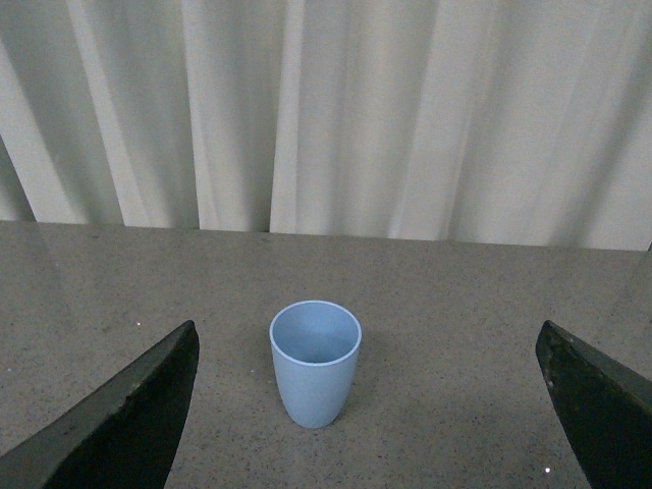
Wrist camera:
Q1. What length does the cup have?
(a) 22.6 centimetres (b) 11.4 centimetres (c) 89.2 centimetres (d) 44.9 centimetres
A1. (b)

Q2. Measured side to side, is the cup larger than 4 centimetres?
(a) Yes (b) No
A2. (a)

